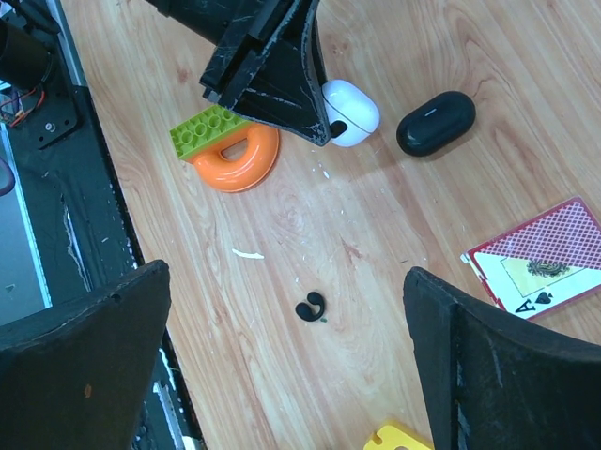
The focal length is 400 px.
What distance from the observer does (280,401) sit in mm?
365

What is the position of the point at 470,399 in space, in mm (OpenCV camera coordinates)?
(38, 39, 89)

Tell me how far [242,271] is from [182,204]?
0.097m

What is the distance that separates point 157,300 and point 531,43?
0.361 meters

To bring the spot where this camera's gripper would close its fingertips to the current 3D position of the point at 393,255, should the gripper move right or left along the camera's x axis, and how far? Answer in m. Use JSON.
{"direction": "right", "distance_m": 0.086}

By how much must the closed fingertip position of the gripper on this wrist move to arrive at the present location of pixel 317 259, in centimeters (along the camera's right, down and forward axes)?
(2.1, 1.4, 21.9)

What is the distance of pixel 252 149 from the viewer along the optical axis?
38.4 cm

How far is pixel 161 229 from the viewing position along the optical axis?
422 millimetres

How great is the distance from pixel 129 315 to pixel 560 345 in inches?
4.03

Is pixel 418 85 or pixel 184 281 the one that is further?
pixel 184 281

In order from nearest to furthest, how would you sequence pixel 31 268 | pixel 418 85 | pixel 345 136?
pixel 345 136 → pixel 418 85 → pixel 31 268

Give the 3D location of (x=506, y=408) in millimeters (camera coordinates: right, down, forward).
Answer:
(38, 34, 73)

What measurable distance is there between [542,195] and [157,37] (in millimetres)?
422

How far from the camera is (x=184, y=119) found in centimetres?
42.8

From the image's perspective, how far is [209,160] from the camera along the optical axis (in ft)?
1.298

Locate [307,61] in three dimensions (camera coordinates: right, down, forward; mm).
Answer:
(4, -99, 242)

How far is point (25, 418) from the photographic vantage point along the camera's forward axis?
0.230 ft

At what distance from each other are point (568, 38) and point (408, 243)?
0.213 meters

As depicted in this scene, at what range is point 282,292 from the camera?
0.375 metres

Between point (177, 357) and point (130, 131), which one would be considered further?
point (130, 131)

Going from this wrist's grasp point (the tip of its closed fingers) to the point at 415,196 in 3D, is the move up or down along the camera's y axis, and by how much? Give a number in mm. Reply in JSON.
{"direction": "up", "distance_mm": 42}

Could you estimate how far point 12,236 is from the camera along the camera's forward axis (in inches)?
18.88

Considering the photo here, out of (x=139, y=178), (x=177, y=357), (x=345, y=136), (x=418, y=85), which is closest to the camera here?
(x=345, y=136)

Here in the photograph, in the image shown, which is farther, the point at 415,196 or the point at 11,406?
the point at 415,196

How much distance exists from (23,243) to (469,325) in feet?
1.740

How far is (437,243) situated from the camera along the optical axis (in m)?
0.339

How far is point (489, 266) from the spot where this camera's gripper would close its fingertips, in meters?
0.218
